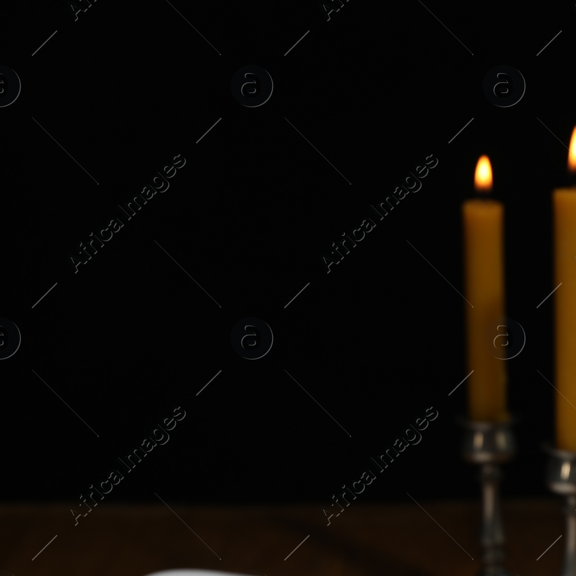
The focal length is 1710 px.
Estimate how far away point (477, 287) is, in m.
0.860
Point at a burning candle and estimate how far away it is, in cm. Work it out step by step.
Pixel: (575, 305)
Edges: (575, 128), (575, 448)
Size in the image = 448 - 128 = 320 px
Physical size: about 15.2 cm
Depth = focal length * physical size / size in the image = 1710 * 15.2 / 320 = 81.2 cm
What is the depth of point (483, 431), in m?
0.870
